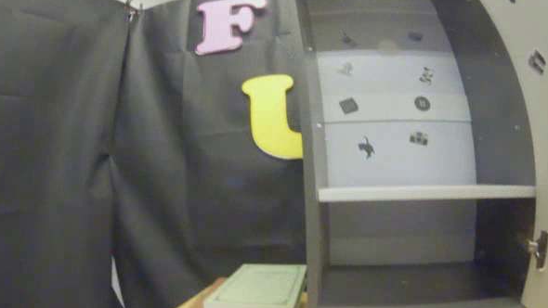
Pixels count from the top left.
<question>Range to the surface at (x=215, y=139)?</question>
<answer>Approximately 0.996m.</answer>
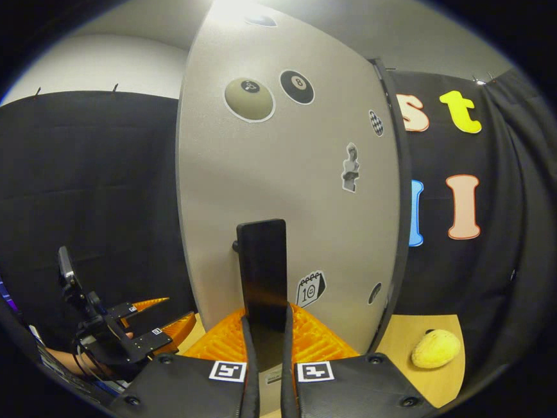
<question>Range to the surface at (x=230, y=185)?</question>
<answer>Approximately 0.130m.</answer>
